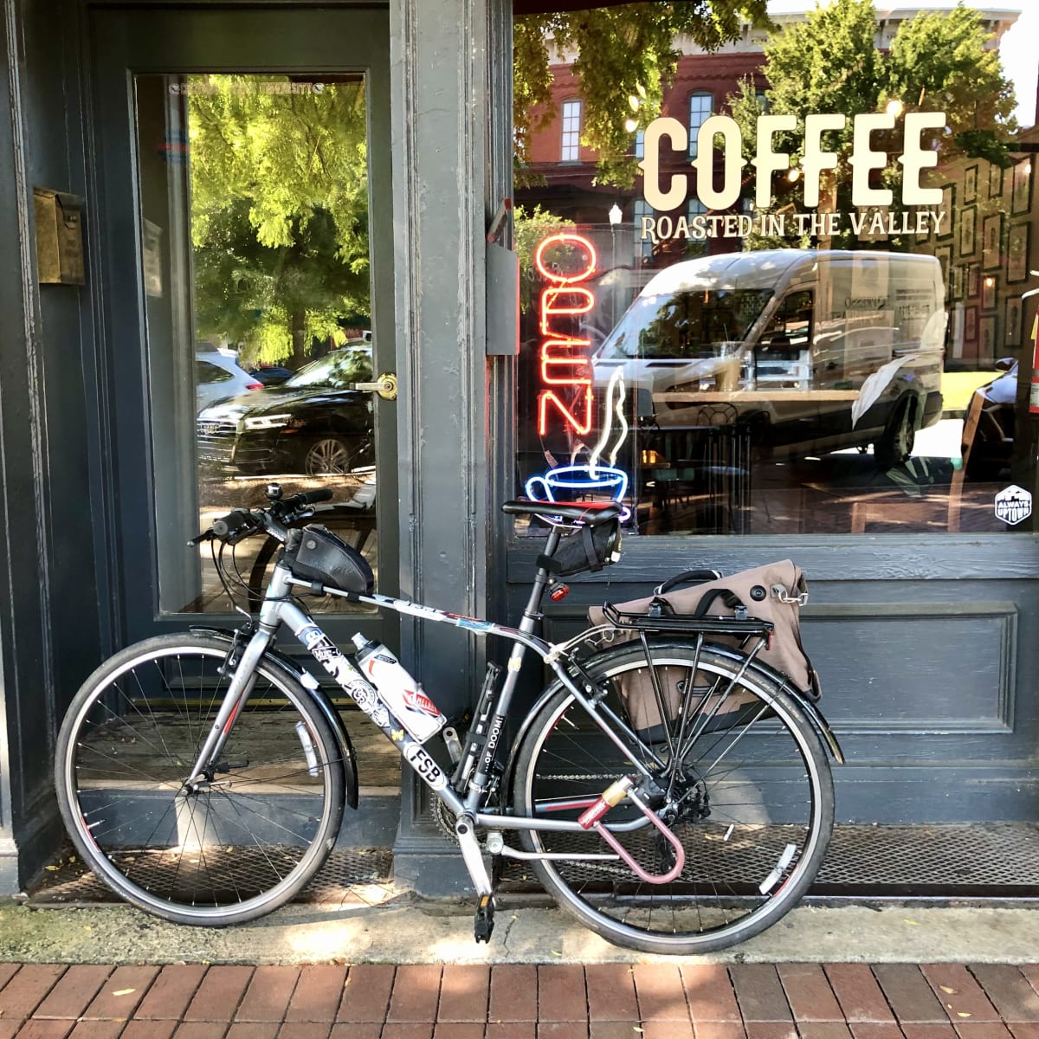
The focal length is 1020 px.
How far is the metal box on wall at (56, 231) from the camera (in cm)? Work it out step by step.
Edges: (58, 192), (61, 285)
True span ~ 29.9 cm
Span in pixels = sqrt((61 - 58)**2 + (285 - 192)**2) = 93 px
Depth = focal length * true span / span in pixels = 1020 * 29.9 / 93 = 327.9 cm
